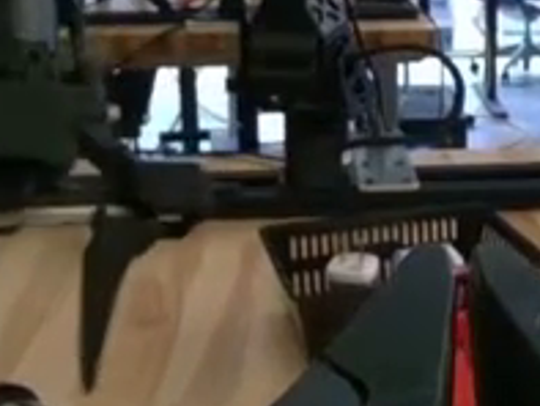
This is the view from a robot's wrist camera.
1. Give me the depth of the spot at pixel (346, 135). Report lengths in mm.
736 millimetres
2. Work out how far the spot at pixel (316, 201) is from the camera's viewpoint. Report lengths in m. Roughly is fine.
0.74 metres
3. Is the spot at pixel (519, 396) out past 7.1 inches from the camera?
No
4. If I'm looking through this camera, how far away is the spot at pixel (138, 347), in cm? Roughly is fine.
55 centimetres
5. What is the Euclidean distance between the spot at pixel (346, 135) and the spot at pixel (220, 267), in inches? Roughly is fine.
6 inches
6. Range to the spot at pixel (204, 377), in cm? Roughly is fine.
51 centimetres
